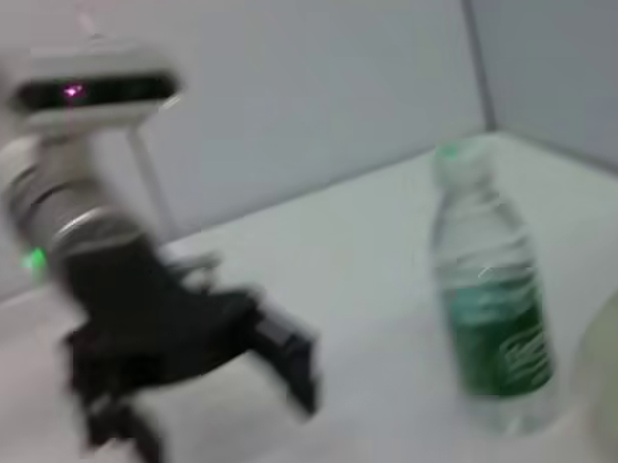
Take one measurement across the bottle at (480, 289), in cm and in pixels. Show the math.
Actual size ≈ 5.6 cm
Opposite edges: (441, 297), (537, 278)
Size in the image = √((537 − 441)² + (297 − 278)²) = 98 px
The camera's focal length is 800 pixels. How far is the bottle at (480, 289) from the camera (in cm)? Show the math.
Depth = focal length × actual size / size in the image = 800 × 5.6 / 98 = 45.7 cm
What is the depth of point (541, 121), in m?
0.901
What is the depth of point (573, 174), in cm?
82.7
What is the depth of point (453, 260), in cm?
44.9
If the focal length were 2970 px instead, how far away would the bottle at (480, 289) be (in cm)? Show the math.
Depth = focal length × actual size / size in the image = 2970 × 5.6 / 98 = 169.7 cm
